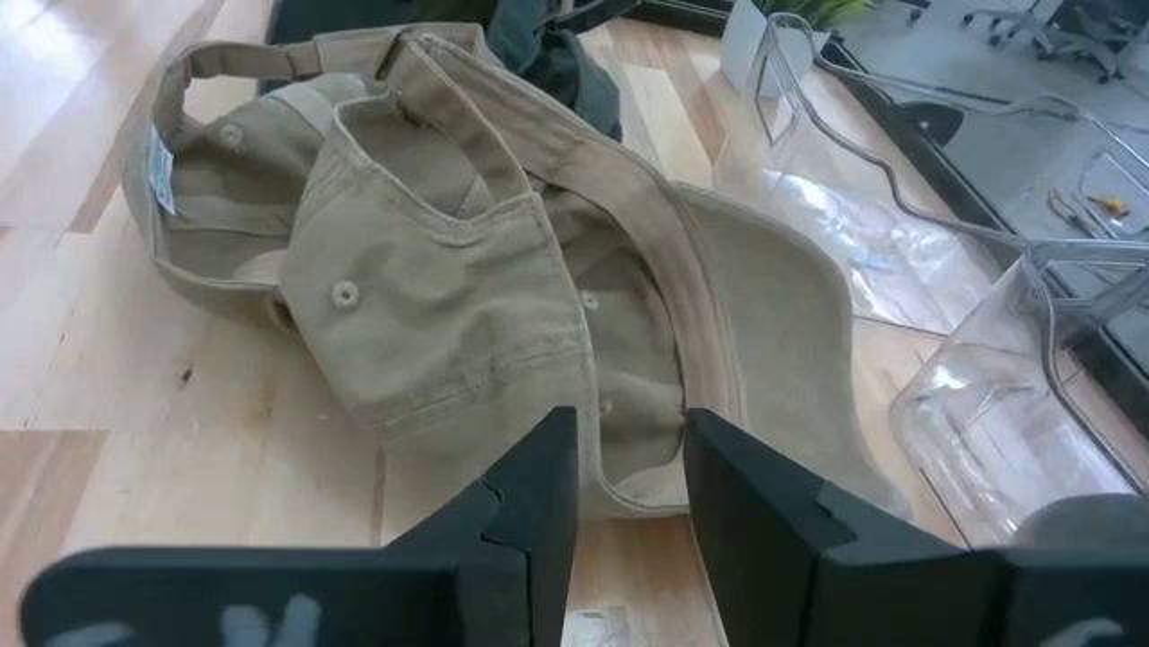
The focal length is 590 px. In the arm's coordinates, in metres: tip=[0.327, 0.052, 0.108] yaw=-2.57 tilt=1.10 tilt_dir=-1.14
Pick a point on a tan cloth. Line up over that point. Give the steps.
Tan cloth: at (499, 277)
Spot straight below the gripper: (509, 614)
Offset right in the picture ≈ -0.024 m
Offset up in the picture ≈ 0.081 m
Picture right, in the arm's axes = (cos(yaw), sin(yaw)) = (cos(-2.57), sin(-2.57)) = (-0.841, -0.541)
Picture up, in the arm's axes = (-sin(yaw), cos(yaw)) = (0.541, -0.841)
Move = offset right × picture right + offset up × picture up = -0.024 × (-0.841, -0.541) + 0.081 × (0.541, -0.841) = (0.064, -0.055) m
Target = tip + move = (0.327, 0.052) + (0.064, -0.055) = (0.391, -0.003) m
Distance to move = √(0.064² + (-0.055)²) = 0.084 m
Already lined up (within 0.02 m)? 0.084 ≥ 0.02, so no
